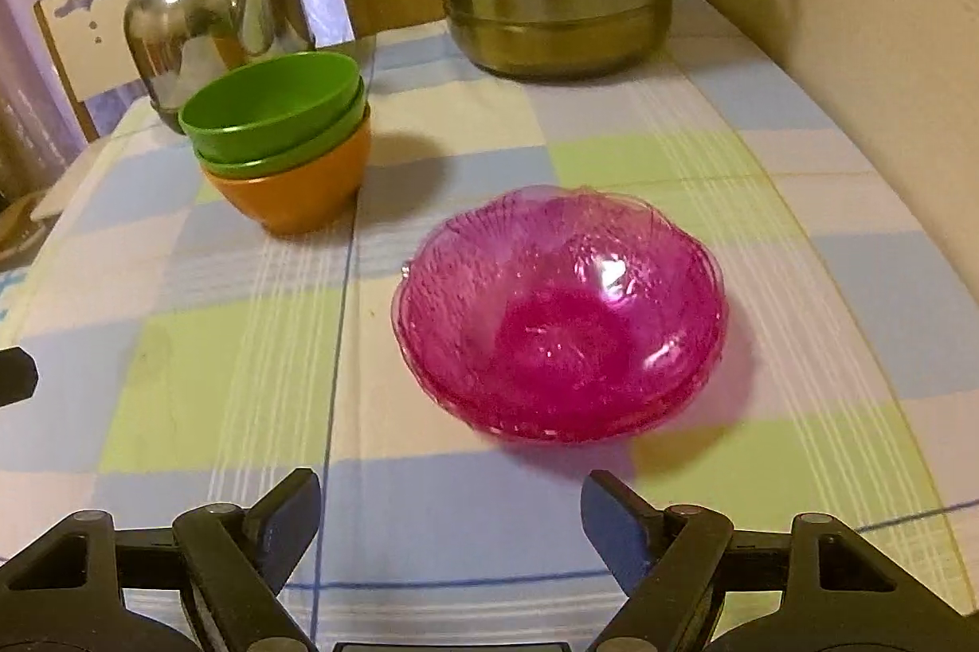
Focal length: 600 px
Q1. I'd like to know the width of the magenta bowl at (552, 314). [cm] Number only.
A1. 18.1

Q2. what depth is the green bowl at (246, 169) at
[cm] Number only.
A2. 41.3

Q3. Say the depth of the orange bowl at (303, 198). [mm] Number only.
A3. 447

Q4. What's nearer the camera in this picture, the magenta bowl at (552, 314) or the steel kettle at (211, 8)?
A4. magenta bowl

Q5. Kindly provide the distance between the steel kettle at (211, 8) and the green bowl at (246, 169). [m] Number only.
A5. 0.289

